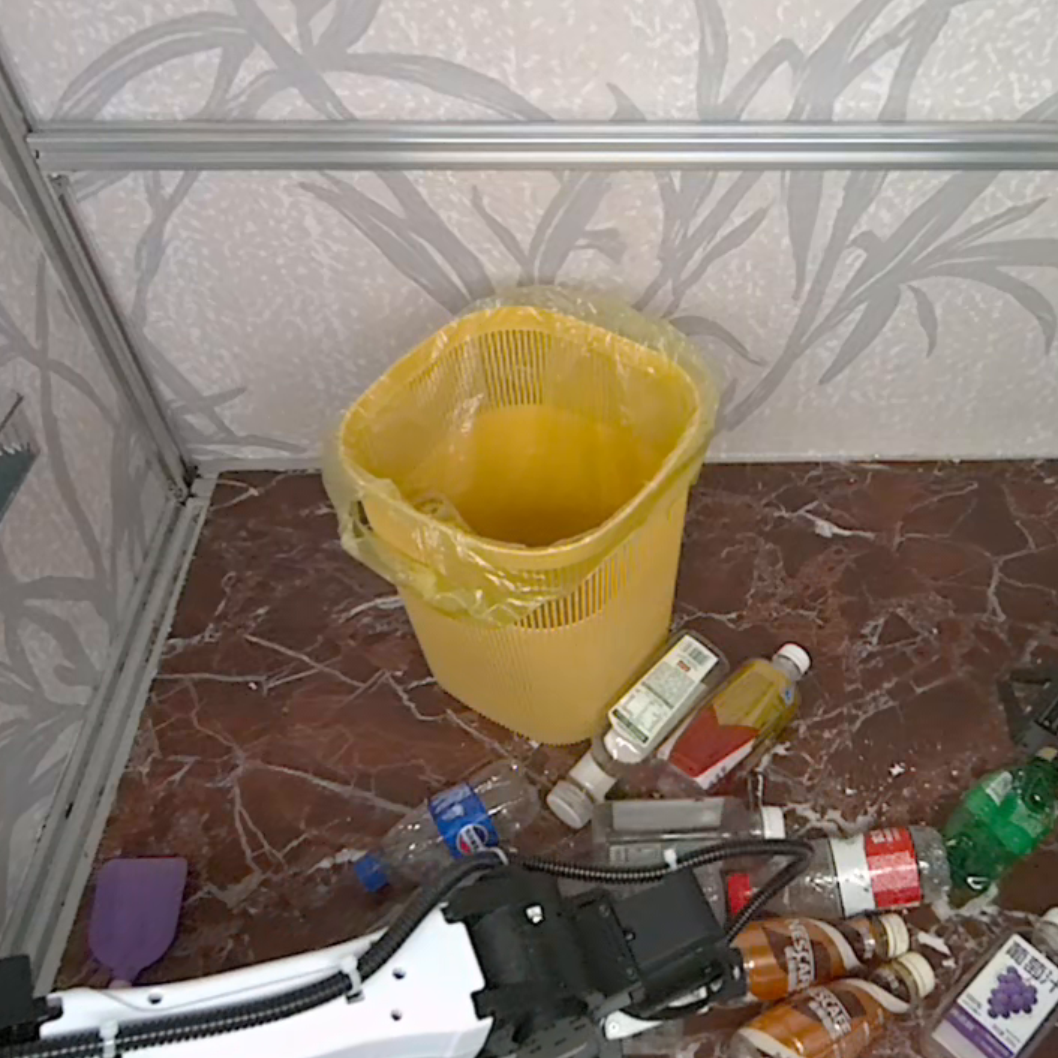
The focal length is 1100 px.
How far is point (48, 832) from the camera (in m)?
1.006
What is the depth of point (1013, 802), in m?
0.943
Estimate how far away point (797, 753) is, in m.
1.002
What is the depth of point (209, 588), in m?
1.131
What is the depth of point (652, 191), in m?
1.018
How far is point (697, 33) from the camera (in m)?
0.911
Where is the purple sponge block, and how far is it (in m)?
(132, 899), 0.912 m
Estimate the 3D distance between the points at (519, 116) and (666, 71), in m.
0.134
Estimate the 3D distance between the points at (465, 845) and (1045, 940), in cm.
47.3
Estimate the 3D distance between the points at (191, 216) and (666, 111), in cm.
45.3
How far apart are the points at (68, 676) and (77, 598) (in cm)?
7.6
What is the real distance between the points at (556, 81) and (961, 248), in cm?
41.4
